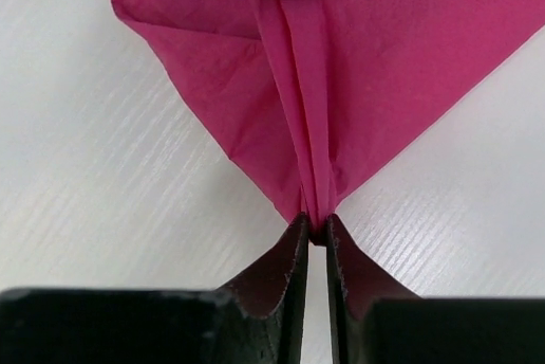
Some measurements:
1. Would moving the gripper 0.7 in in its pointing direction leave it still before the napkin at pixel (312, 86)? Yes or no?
Yes.
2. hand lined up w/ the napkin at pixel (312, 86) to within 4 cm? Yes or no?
Yes.
